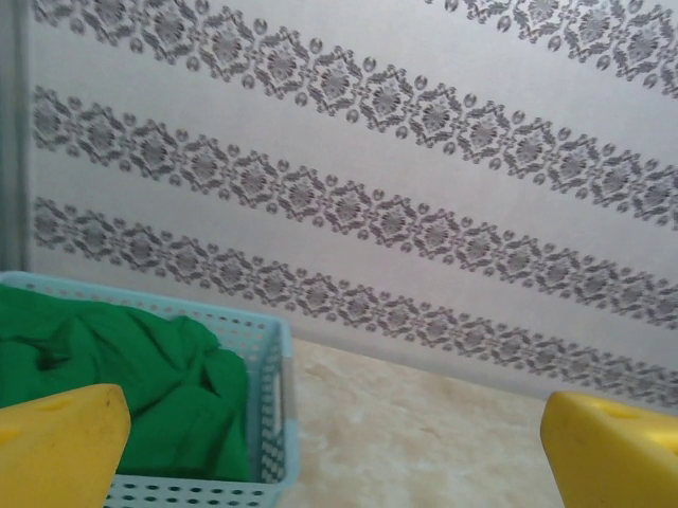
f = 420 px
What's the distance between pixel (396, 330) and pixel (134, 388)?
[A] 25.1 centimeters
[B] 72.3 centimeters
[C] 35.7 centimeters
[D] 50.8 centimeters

[C]

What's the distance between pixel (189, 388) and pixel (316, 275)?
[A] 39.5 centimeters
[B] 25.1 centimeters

[B]

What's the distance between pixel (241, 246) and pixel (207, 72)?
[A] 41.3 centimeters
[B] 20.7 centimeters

[B]

